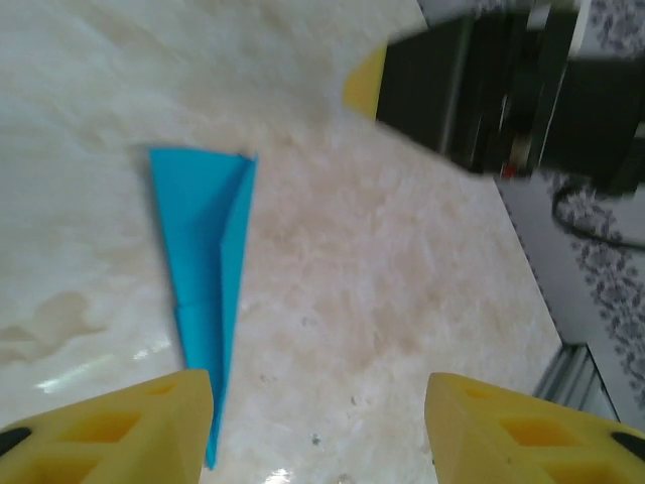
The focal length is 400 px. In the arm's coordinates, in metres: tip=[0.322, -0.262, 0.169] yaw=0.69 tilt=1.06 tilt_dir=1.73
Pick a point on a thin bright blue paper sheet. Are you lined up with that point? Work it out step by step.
Thin bright blue paper sheet: pixel (203, 187)
Going straight down, the gripper lands at: (112, 398)
Error right in the image ≈ 0.030 m
Error up in the image ≈ 0.135 m
Image right, in the arm's axes = (cos(yaw), sin(yaw)) = (cos(0.69), sin(0.69)) = (0.771, 0.637)
Image up, in the arm's axes = (-sin(yaw), cos(yaw)) = (-0.637, 0.771)
Move = error right × image right + error up × image up = 0.030 × (0.771, 0.637) + 0.135 × (-0.637, 0.771) = (-0.063, 0.123) m
Goal = tip + move = (0.322, -0.262) + (-0.063, 0.123) = (0.259, -0.139) m
Length of the move = √((-0.063)² + 0.123²) = 0.138 m
Lined up (within 0.02 m)? 0.138 ≥ 0.02, so no
